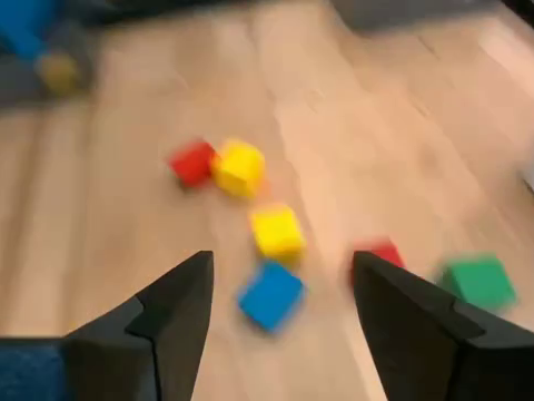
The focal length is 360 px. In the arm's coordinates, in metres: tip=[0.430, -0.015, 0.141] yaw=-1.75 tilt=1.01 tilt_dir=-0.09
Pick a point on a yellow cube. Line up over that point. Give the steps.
Yellow cube: at (278, 232)
Spot straight below the gripper: (299, 371)
Gap right in the picture ≈ -0.006 m
Gap up in the picture ≈ 0.082 m
Picture right, in the arm's axes = (cos(yaw), sin(yaw)) = (cos(-1.75), sin(-1.75)) = (-0.178, -0.984)
Picture up, in the arm's axes = (-sin(yaw), cos(yaw)) = (0.984, -0.178)
Move = gap right * picture right + gap up * picture up = -0.006 * (-0.178, -0.984) + 0.082 * (0.984, -0.178) = (0.082, -0.009) m
New position = tip + move = (0.430, -0.015) + (0.082, -0.009) = (0.512, -0.024) m
Length of the move = sqrt(0.082^2 + (-0.009)^2) = 0.082 m
Lined up before moving (within 0.02 m)? 0.082 >= 0.02, so no
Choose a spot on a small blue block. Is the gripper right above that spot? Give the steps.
Small blue block: at (270, 295)
Spot straight below the gripper: (299, 371)
Gap right in the picture ≈ -0.014 m
Gap up in the picture ≈ 0.041 m
Picture right, in the arm's axes = (cos(yaw), sin(yaw)) = (cos(-1.75), sin(-1.75)) = (-0.178, -0.984)
Picture up, in the arm's axes = (-sin(yaw), cos(yaw)) = (0.984, -0.178)
Move = gap right * picture right + gap up * picture up = -0.014 * (-0.178, -0.984) + 0.041 * (0.984, -0.178) = (0.043, 0.006) m
New position = tip + move = (0.430, -0.015) + (0.043, 0.006) = (0.473, -0.009) m
Length of the move = sqrt(0.043^2 + 0.006^2) = 0.043 m
Lined up (within 0.02 m)? 0.043 >= 0.02, so no
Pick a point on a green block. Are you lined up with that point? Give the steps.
Green block: at (478, 277)
Spot straight below the gripper: (299, 371)
Gap right in the picture ≈ 0.112 m
Gap up in the picture ≈ 0.043 m
Picture right, in the arm's axes = (cos(yaw), sin(yaw)) = (cos(-1.75), sin(-1.75)) = (-0.178, -0.984)
Picture up, in the arm's axes = (-sin(yaw), cos(yaw)) = (0.984, -0.178)
Move = gap right * picture right + gap up * picture up = 0.112 * (-0.178, -0.984) + 0.043 * (0.984, -0.178) = (0.022, -0.118) m
New position = tip + move = (0.430, -0.015) + (0.022, -0.118) = (0.452, -0.133) m
Length of the move = sqrt(0.022^2 + (-0.118)^2) = 0.120 m
Lined up (within 0.02 m)? 0.120 >= 0.02, so no
